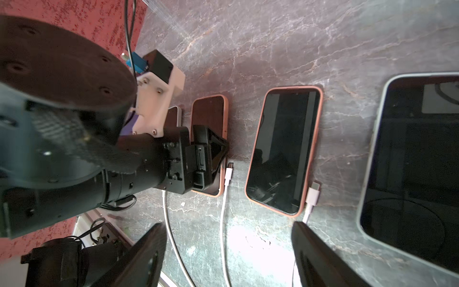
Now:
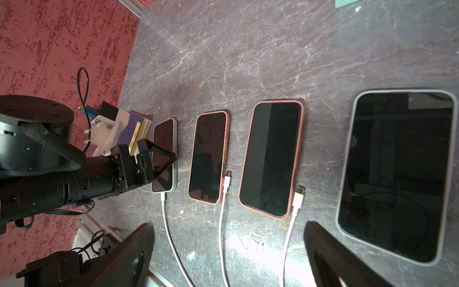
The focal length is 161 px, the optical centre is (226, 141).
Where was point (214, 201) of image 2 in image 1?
[215, 194]
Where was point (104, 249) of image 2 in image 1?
[102, 238]
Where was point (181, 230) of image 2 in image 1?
[181, 223]
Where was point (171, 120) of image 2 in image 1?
[175, 108]
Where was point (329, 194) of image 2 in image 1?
[349, 191]
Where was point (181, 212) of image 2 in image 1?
[183, 204]
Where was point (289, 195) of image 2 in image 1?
[302, 191]
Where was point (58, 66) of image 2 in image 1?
hidden
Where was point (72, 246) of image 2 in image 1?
[72, 233]
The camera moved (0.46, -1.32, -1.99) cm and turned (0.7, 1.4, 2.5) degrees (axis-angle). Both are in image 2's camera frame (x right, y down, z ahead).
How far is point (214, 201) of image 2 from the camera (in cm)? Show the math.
In image 1: (215, 194)
Lens distortion: small
Corrected for the turn = (215, 194) rotated by (-0.7, -1.4, -2.5) degrees = (213, 197)
Disparity in y = 197 - 201 = -4 px, too small to triangulate
Estimated depth ~ 26.7 cm
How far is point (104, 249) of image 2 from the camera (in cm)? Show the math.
In image 1: (102, 238)
Lens distortion: small, but non-square pixels can throw off triangulation
Estimated depth ~ 40.5 cm
